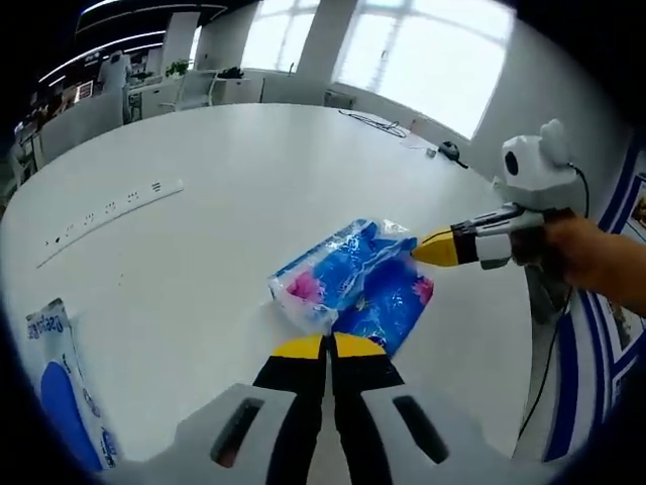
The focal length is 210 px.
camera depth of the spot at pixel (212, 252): 19.1 centimetres.
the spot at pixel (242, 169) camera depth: 31.9 centimetres.
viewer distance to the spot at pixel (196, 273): 16.8 centimetres.
